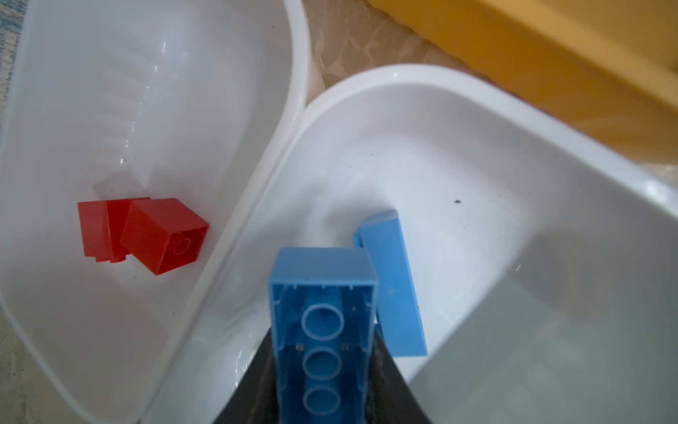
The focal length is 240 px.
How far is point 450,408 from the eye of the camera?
0.142m

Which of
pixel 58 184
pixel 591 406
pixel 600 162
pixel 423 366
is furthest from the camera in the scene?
pixel 58 184

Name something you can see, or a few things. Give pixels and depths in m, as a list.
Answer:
- blue brick (322, 294): 0.074 m

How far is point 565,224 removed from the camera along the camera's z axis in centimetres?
10.6

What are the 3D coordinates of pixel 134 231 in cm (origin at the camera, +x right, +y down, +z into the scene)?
(-12.8, 1.7, 15.9)

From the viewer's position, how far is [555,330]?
11.9 centimetres

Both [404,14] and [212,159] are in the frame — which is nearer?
[404,14]

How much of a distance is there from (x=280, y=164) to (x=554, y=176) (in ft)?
0.312

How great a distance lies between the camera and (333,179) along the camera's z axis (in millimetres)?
141

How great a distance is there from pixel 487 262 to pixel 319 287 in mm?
106

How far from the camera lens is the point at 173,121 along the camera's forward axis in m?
0.180

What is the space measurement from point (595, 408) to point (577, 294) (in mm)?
43

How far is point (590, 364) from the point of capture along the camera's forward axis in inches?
3.98

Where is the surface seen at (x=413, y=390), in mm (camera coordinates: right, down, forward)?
(55, 109, 149)

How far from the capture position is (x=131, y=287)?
7.99 inches

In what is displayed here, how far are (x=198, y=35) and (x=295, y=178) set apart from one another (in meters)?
0.138

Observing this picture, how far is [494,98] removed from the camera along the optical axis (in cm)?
6.9

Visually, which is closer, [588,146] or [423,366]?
[588,146]
